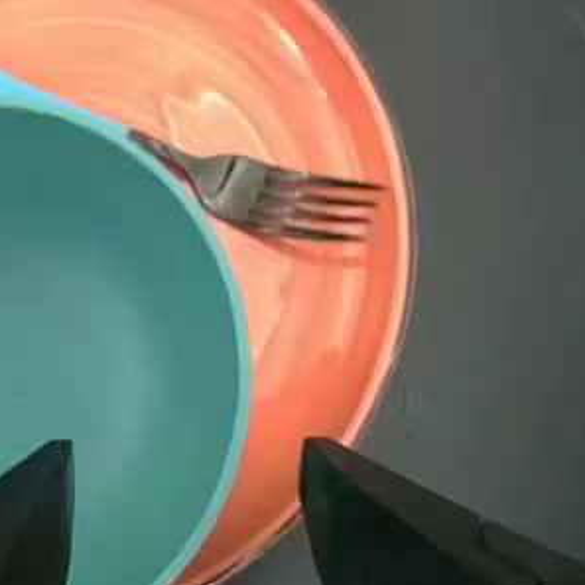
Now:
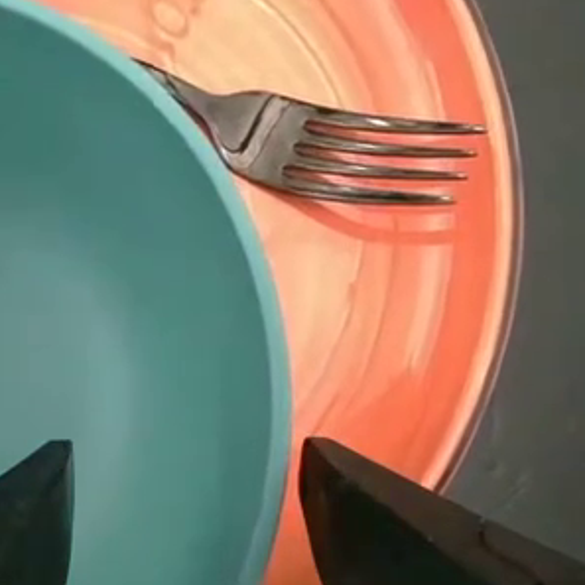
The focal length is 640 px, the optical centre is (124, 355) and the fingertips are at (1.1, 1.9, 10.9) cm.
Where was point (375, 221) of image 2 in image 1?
[311, 249]
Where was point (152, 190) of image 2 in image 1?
[148, 232]
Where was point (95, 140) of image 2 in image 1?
[111, 200]
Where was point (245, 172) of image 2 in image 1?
[219, 212]
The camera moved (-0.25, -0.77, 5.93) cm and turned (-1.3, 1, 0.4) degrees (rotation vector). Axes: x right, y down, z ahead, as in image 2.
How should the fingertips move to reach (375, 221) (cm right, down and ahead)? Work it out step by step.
Same point in image 1: (311, 249)
Lens distortion: small
Without the rotation = (311, 249) rotated by (1.3, -1, -0.4) degrees = (299, 233)
Shift in x = 299 - 375 = -76 px
Pixels from centre = 299 - 124 = 175 px
Depth = (focal length · move right - pixels from centre · move ahead) / shift = (640 · (-0.25) - 175 · 5.93) / (-76) = (-160 - 1037.75) / (-76) = -1197.75 / (-76) = 15.8 cm
Right of the camera = (x - centre x) · depth / focal length = (375 - 124) · 15.8 / 640 = 6.2 cm
Down from the camera = (y - centre y) · depth / focal length = (221 - 355) · 15.8 / 640 = -3.3 cm
Offset = (right, down, depth) - fingertips = (6.2, -3.3, 15.8) - (1.1, 1.9, 10.9) = (5.1, -5.2, 4.9) cm
Would closing now pinch that exact spot? no
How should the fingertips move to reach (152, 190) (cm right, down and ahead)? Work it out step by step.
Same point in image 1: (148, 232)
Lens distortion: small
Without the rotation = (148, 232) rotated by (1.3, -1, -0.4) degrees = (136, 217)
Shift in y = 217 - 190 = 27 px
Pixels from centre = 217 - 355 = -138 px
Depth = (focal length · move down - pixels from centre · move ahead) / shift = (640 · (-0.77) - (-138) · 5.93) / 27 = (-492.8 - (-818.34)) / 27 = 325.54 / 27 = 12.1 cm
Right of the camera = (x - centre x) · depth / focal length = (152 - 124) · 12.1 / 640 = 0.5 cm
Down from the camera = (y - centre y) · depth / focal length = (190 - 355) · 12.1 / 640 = -3.1 cm
Offset = (right, down, depth) - fingertips = (0.5, -3.1, 12.1) - (1.1, 1.9, 10.9) = (-0.6, -5.0, 1.2) cm
Would closing now pinch that exact spot? no
